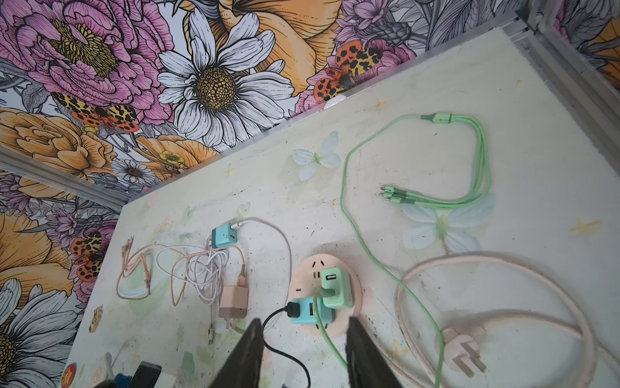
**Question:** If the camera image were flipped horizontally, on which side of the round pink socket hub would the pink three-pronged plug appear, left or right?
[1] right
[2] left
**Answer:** 2

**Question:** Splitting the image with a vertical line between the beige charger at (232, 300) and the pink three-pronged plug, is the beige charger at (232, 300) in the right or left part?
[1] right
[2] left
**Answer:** 2

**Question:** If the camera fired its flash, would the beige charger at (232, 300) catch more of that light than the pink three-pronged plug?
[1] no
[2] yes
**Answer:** 1

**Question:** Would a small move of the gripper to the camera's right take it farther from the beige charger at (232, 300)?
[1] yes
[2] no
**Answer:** 1

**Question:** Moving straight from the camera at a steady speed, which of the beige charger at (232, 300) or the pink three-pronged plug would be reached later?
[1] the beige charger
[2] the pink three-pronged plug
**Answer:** 1

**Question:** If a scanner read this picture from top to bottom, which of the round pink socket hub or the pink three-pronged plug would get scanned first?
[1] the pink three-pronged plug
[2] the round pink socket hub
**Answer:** 2

